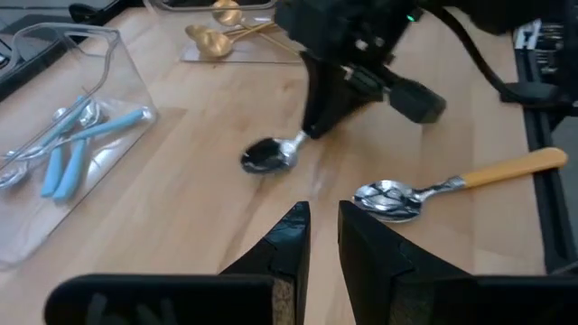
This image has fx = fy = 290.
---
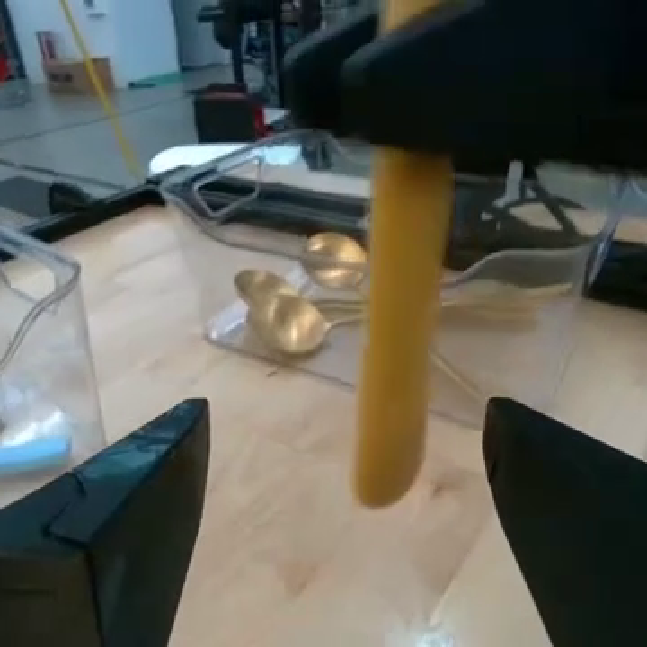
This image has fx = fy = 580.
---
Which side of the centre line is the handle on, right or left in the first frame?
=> left
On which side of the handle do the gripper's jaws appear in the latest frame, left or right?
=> right
